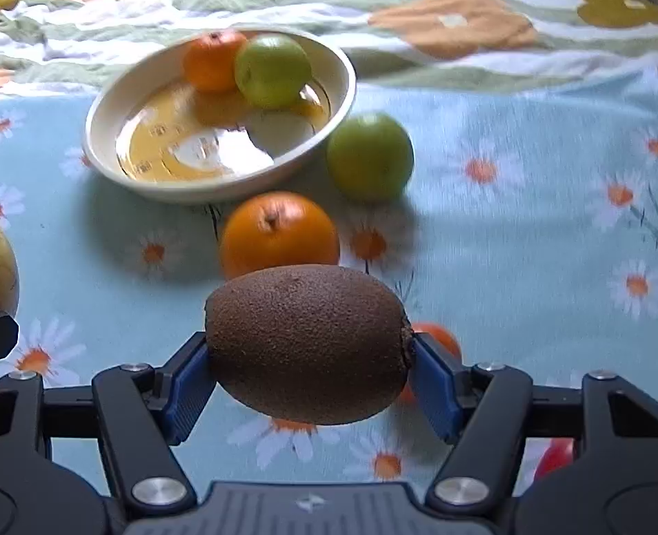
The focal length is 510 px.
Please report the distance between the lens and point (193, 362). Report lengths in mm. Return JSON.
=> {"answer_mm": 119}
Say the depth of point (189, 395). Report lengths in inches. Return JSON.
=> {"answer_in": 4.3}
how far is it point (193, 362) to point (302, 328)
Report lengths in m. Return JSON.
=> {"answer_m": 0.027}
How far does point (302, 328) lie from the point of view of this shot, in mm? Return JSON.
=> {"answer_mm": 124}
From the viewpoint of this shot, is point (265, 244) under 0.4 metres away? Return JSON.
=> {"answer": true}
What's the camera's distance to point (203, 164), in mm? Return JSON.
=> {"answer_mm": 340}
